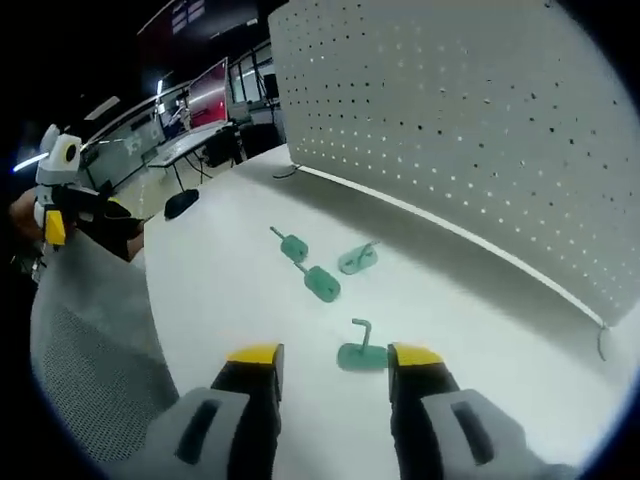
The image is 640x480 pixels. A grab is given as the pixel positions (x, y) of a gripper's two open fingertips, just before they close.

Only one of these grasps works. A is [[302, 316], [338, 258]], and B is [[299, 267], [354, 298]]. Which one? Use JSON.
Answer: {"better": "B", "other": "slips"}

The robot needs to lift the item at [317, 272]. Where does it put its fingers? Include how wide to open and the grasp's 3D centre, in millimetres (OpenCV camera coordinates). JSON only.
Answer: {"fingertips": [[303, 270], [345, 299]], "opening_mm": 60, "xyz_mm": [-10, 41, 219]}

